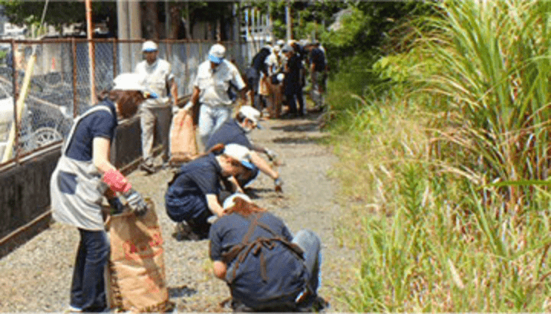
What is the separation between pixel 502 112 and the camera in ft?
24.6

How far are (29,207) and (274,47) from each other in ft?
51.5

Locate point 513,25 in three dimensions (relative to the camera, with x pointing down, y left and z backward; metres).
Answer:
(-1.08, -1.95, -7.64)

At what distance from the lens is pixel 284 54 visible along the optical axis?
21.8m

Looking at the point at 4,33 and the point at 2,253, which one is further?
the point at 4,33

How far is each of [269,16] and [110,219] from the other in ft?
86.7

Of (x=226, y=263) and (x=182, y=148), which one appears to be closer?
(x=226, y=263)

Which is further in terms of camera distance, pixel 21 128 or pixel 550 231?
pixel 21 128

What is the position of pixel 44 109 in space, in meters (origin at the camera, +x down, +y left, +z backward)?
(-0.54, 2.64, -10.70)

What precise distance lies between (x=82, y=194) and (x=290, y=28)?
25.4 meters

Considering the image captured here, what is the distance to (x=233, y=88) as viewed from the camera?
12.3 metres

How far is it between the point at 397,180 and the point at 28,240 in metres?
3.51

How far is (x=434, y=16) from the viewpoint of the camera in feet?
41.8

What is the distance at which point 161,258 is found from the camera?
6.43 metres

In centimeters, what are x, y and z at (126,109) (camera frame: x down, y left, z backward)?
(-31, 97, -606)

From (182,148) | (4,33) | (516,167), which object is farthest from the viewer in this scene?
(4,33)

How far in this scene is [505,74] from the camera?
7.34m

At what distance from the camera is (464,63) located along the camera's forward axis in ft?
25.2

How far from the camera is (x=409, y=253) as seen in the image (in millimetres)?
6395

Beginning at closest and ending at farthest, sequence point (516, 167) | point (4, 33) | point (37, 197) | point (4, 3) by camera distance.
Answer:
point (516, 167) → point (37, 197) → point (4, 3) → point (4, 33)

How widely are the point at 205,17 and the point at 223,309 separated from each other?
33189 millimetres

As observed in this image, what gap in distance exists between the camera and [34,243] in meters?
8.72

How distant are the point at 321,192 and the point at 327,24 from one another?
16802 millimetres
